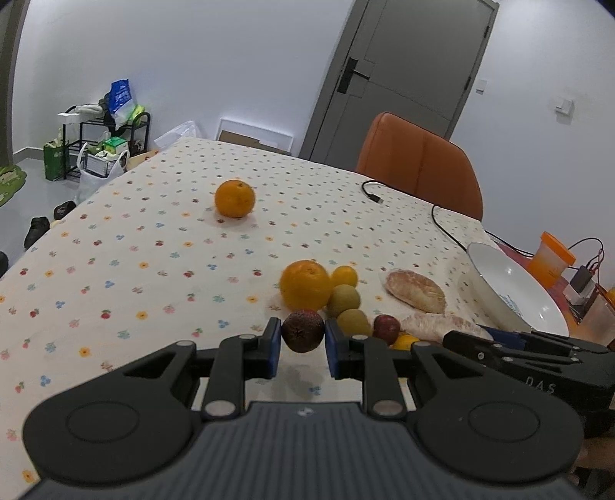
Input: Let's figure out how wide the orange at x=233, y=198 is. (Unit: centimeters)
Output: 4.1 centimeters
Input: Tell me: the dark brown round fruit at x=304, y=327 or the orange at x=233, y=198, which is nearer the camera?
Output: the dark brown round fruit
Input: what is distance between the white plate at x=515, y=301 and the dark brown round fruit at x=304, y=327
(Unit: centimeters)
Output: 38.2 centimeters
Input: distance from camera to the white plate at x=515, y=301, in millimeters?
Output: 346 millimeters
